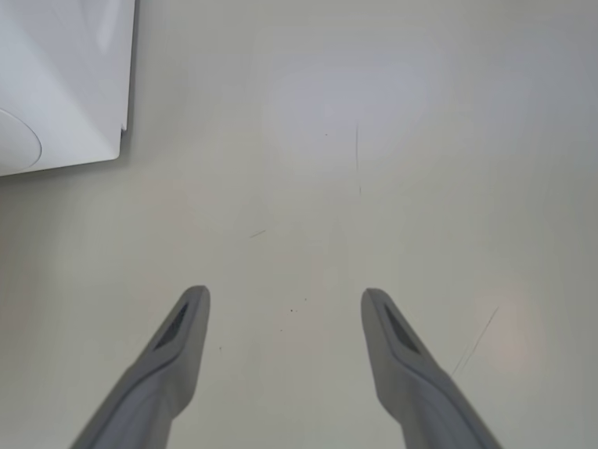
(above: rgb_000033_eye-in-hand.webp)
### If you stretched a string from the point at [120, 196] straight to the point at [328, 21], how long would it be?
309 mm.

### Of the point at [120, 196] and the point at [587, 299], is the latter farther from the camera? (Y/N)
N.

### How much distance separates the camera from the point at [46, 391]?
291 mm.

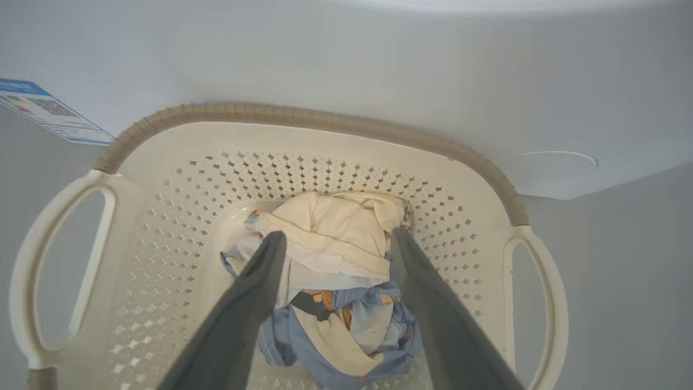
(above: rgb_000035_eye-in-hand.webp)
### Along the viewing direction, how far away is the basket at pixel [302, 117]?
179 mm.

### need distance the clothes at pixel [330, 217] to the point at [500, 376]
218 mm.

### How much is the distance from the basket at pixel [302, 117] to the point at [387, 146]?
64 mm.

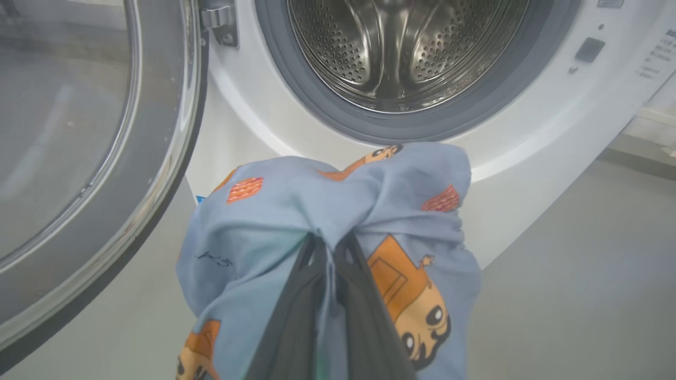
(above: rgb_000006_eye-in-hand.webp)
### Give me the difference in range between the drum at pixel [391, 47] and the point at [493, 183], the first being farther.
181 mm.

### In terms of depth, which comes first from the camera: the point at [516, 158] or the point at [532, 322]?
The point at [516, 158].

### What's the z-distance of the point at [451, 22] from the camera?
505 mm.

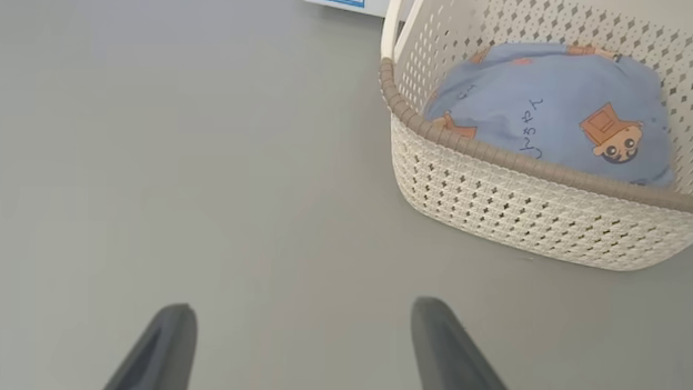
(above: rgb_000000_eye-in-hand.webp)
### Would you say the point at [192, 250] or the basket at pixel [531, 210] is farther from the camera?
The point at [192, 250].

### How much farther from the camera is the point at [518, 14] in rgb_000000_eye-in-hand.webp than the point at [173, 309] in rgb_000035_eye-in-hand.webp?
282 mm.

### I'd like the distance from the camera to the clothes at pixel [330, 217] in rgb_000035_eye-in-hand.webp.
267 mm.

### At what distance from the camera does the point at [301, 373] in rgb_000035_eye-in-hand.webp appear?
250 mm.

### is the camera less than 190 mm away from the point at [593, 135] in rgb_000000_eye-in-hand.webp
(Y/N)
N.

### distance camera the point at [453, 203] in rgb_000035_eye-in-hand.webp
221 mm.

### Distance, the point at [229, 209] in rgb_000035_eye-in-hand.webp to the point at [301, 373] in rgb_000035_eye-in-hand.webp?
174 mm.

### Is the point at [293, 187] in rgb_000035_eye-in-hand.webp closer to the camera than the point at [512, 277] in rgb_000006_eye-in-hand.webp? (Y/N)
Y.

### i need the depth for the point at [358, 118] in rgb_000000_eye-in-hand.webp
540 mm.

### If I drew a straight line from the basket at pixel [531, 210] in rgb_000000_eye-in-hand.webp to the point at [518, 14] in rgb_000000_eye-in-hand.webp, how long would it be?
203 mm.

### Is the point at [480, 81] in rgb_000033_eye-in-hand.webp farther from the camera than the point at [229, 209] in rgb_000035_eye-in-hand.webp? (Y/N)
Y.

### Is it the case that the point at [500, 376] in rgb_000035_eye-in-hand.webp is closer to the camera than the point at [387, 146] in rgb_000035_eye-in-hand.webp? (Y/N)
Y.

